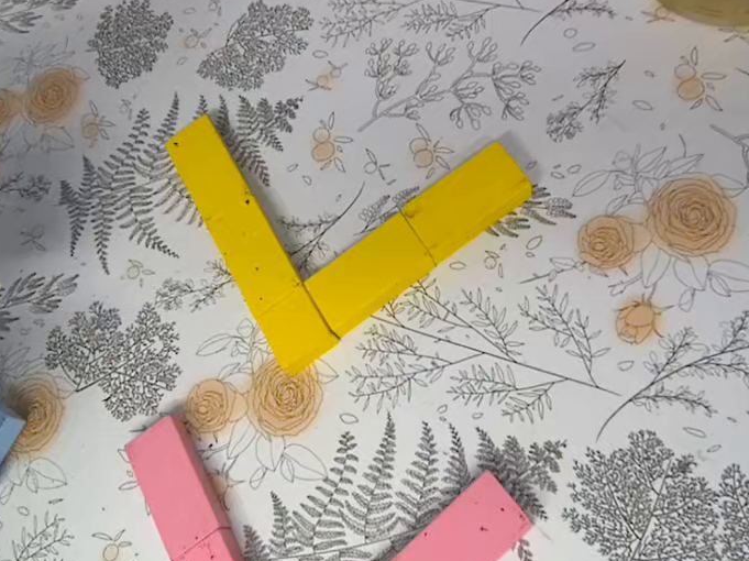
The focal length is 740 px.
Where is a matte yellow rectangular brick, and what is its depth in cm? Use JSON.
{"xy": [384, 264], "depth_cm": 37.7}
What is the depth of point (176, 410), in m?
0.39
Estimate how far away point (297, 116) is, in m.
0.43
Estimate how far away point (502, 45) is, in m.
0.42
